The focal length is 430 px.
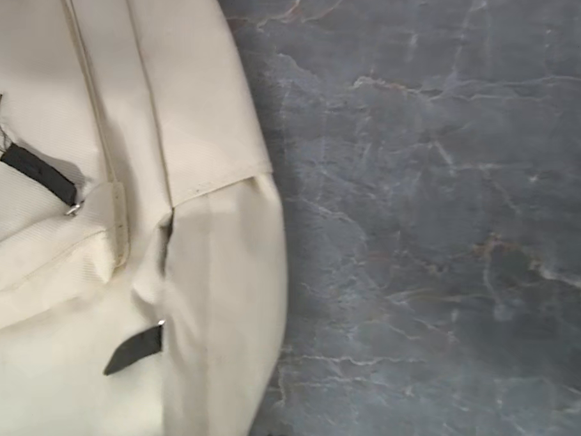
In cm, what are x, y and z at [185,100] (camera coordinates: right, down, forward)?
(-4.9, -5.0, 19.2)

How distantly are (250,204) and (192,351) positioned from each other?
60 mm

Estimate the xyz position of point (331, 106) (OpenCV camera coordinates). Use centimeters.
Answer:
(1.6, -4.6, 19.9)

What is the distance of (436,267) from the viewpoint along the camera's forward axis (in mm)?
178

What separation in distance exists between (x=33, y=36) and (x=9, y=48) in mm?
14

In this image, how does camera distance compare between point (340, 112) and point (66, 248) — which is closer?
point (66, 248)

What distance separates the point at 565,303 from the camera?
168 millimetres

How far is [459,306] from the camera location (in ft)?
0.571

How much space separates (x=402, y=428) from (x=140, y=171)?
0.475 ft

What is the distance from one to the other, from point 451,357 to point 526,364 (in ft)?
0.073

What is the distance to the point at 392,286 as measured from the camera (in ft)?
0.589

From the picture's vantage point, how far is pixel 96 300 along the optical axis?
7.41 inches

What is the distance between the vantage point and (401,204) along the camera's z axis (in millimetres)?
185

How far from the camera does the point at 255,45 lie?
214 mm

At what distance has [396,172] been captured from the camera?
18.7 centimetres

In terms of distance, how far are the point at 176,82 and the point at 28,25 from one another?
9.4 cm

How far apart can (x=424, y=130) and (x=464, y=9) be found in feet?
0.164

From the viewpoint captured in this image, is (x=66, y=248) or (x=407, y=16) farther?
(x=407, y=16)

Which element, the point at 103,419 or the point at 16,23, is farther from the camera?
the point at 16,23

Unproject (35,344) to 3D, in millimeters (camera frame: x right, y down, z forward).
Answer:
(-125, 59, 191)

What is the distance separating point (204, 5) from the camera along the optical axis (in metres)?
0.190
